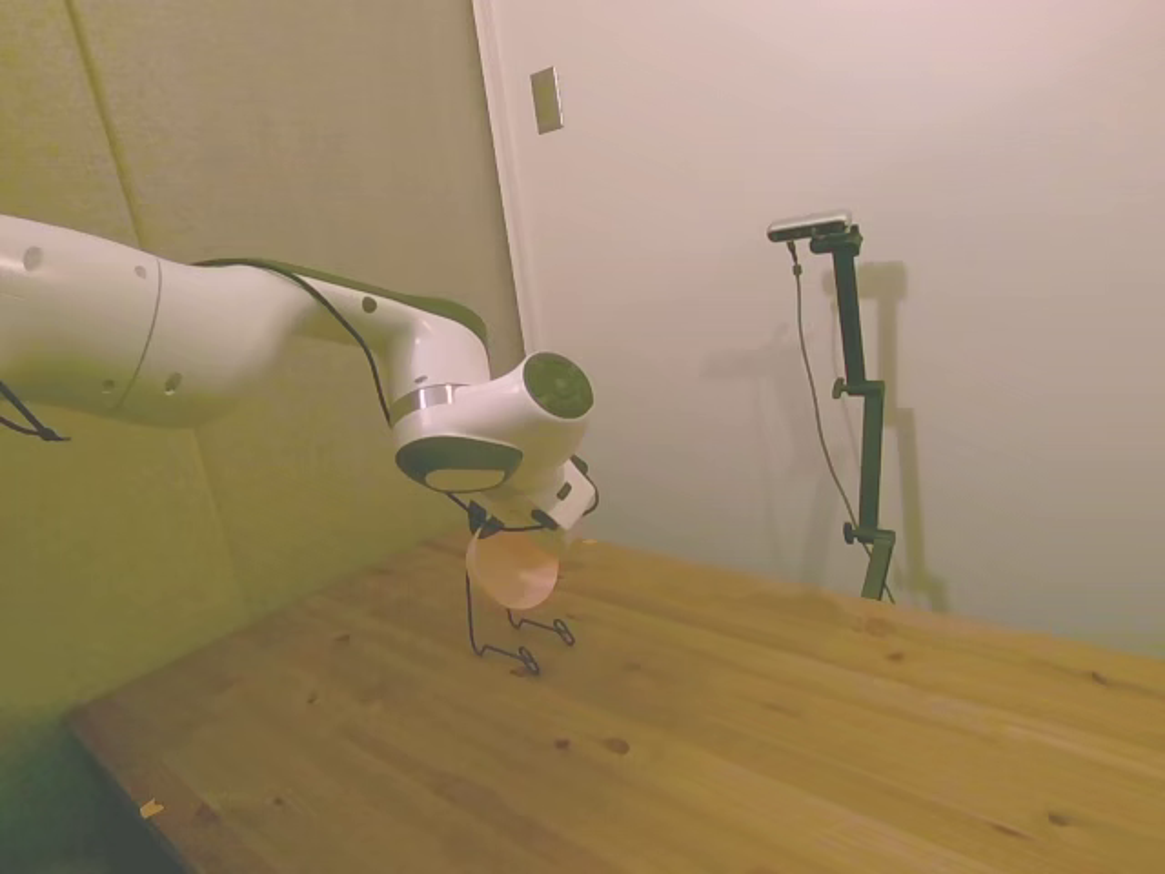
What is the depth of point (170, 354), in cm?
43.4
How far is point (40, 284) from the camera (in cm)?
38.8
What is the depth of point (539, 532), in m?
0.784
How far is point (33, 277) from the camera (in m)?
0.387
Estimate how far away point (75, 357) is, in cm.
40.5
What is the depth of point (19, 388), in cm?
40.2
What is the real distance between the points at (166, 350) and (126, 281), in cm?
4.4
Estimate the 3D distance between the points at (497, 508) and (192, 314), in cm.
41.4
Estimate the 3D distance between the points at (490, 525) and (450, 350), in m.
0.282
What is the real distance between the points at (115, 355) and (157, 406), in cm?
4.3
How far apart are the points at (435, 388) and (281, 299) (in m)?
0.144
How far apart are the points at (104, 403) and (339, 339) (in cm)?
21.4
